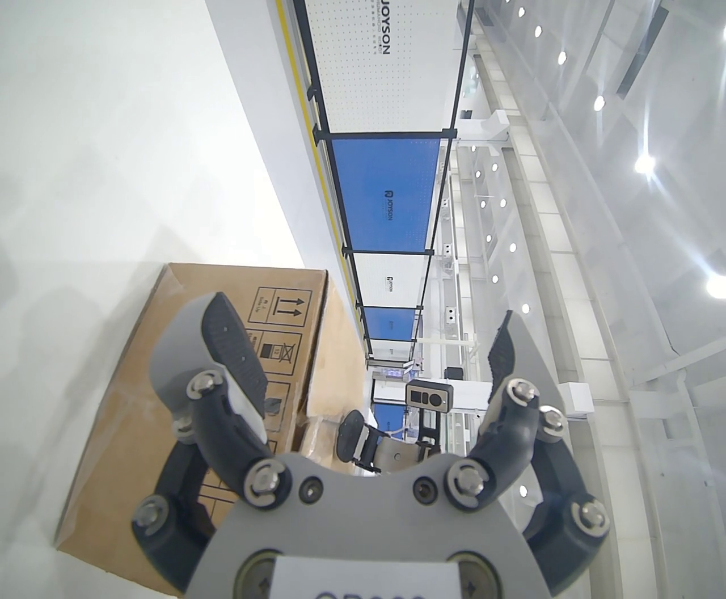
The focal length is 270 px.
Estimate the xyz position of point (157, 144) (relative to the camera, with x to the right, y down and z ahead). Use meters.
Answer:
(-0.194, -0.142, 0.235)

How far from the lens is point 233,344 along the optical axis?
0.10 metres

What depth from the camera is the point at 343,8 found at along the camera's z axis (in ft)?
5.16

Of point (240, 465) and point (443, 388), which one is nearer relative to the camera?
point (240, 465)

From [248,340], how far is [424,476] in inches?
3.21

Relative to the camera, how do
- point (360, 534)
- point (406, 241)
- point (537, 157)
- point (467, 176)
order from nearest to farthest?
point (360, 534)
point (406, 241)
point (537, 157)
point (467, 176)

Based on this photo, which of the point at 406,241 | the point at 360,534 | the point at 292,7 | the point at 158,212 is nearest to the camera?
the point at 360,534

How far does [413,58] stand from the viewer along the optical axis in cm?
176.0

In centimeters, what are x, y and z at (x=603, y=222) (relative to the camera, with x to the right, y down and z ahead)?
(439.4, -147.2, 489.7)

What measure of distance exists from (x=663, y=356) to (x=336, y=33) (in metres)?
5.71

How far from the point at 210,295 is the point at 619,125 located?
696.3 centimetres

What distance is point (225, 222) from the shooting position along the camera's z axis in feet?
1.10

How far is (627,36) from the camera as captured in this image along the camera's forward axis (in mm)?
3841

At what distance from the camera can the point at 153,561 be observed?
0.06 m

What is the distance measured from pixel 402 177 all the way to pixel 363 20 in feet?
3.80

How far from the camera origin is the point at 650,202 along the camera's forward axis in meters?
3.95

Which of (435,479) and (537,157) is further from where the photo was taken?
(537,157)

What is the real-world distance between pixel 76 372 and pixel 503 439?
0.892ft

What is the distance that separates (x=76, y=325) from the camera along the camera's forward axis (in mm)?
182

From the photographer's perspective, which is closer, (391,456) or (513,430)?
(513,430)

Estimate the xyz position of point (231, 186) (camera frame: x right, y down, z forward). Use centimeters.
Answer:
(-17.9, -14.7, 34.4)

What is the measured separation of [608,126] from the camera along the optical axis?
462.9 centimetres

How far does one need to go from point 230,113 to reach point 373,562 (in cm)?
43.8
